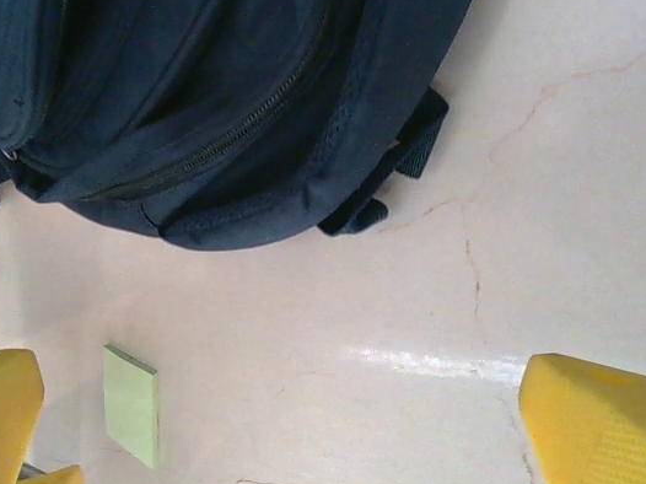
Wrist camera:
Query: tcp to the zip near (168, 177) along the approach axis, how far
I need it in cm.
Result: 9.8 centimeters
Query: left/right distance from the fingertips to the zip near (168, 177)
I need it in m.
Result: left by 0.042 meters
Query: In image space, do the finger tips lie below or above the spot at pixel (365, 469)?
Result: above
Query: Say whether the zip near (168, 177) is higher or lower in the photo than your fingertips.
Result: higher
